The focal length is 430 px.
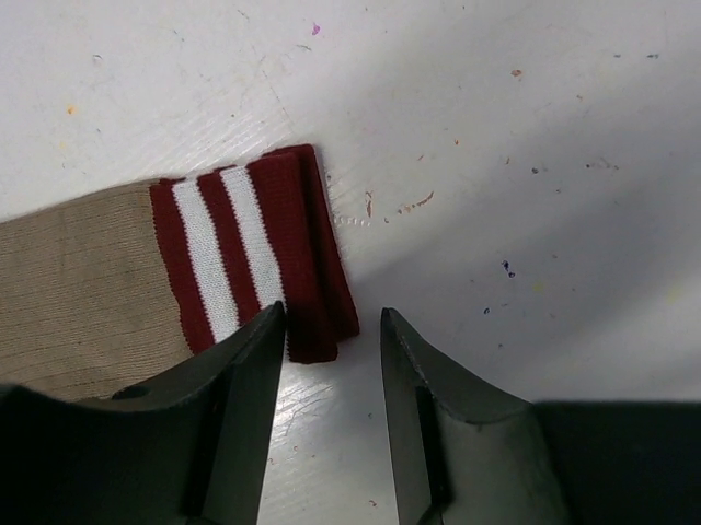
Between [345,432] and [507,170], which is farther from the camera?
[345,432]

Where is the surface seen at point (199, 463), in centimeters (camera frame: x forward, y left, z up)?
(6.8, 2.4, -3.2)

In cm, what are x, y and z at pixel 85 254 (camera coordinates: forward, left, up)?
(16.8, 10.4, 0.4)

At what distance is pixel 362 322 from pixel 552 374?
69 millimetres

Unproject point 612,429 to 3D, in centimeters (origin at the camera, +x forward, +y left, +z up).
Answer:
(3.2, -2.0, -1.3)

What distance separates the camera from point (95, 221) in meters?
0.165

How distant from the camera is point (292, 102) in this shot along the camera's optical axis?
0.148m

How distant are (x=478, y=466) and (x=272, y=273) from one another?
11.9 cm

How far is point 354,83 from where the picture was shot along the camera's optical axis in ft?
0.472

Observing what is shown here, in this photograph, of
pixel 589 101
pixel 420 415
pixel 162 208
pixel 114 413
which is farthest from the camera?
pixel 162 208

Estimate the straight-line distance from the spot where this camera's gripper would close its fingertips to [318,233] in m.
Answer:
0.029

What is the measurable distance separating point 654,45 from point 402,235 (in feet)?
0.312

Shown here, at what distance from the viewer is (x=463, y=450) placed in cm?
4.9

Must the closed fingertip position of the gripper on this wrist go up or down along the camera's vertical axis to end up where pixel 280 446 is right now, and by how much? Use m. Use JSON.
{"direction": "down", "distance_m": 0.054}

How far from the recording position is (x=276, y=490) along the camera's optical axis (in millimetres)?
172

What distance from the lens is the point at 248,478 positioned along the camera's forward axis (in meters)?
0.100

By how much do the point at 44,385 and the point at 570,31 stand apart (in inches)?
9.42

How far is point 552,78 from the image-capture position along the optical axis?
13.4cm

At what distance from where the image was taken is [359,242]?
151mm

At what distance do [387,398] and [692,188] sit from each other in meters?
0.115

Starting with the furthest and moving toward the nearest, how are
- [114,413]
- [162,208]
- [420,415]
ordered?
[162,208] > [420,415] > [114,413]

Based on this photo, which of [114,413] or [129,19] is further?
[129,19]

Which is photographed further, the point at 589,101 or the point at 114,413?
the point at 589,101

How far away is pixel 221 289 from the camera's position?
0.531 feet

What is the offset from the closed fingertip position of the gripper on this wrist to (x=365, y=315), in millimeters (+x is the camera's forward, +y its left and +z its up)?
(6, -12, 0)

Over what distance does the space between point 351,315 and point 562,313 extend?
72 millimetres

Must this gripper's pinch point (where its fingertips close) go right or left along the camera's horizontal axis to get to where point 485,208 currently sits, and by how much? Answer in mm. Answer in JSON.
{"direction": "right", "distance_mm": 52}
